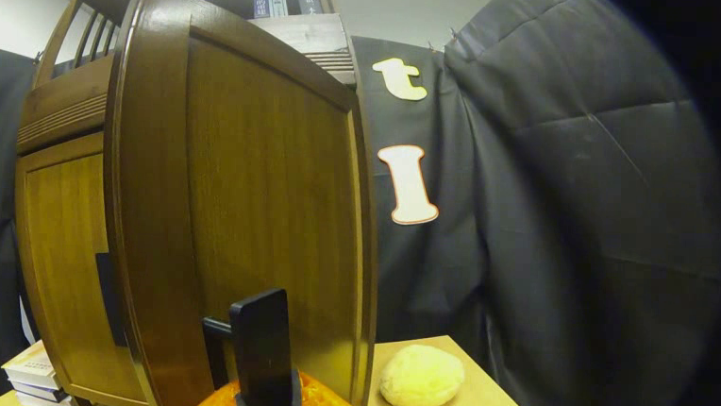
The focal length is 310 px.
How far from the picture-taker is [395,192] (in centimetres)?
106.4

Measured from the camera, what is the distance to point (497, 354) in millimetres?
866

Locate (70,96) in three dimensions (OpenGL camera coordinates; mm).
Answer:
(-414, 219, -279)

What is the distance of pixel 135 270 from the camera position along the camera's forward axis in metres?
0.086

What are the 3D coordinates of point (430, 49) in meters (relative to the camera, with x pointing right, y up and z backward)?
(0.393, 0.841, -1.284)

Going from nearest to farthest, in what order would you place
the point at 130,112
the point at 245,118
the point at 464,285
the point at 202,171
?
the point at 130,112, the point at 202,171, the point at 245,118, the point at 464,285

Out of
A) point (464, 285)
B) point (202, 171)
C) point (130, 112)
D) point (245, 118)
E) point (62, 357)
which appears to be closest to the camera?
point (130, 112)

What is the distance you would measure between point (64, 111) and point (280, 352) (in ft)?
1.627

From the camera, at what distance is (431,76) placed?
1.220 metres

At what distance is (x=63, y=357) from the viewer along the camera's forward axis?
25.2 centimetres

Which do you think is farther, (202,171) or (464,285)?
(464,285)

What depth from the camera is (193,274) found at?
0.375 feet

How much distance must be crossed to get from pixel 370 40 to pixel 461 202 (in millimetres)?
901

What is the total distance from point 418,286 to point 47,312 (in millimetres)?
1090

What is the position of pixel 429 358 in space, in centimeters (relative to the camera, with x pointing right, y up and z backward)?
(16.1, -33.8, -52.9)

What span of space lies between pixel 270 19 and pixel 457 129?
37.64 inches

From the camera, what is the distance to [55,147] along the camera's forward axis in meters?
0.268

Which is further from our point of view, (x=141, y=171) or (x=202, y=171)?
(x=202, y=171)

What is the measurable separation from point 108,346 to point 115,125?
410 mm

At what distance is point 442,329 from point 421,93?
104.3cm

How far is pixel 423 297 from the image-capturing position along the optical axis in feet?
3.492

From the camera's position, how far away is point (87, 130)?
0.283 meters

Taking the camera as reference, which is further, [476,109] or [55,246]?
[476,109]
